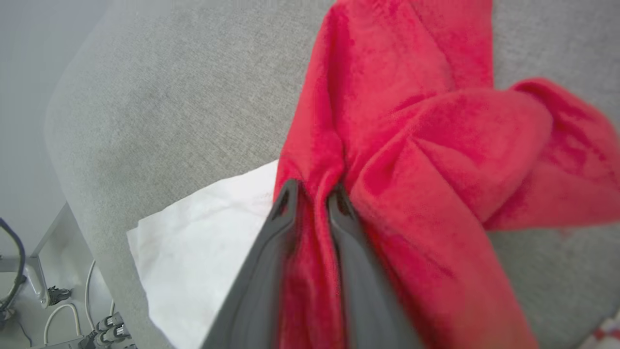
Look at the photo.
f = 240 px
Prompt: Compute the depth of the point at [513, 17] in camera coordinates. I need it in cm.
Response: 11.5 cm.

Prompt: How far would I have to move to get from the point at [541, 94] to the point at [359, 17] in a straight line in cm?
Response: 9.6 cm.

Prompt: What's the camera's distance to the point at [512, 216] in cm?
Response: 8.7 cm.

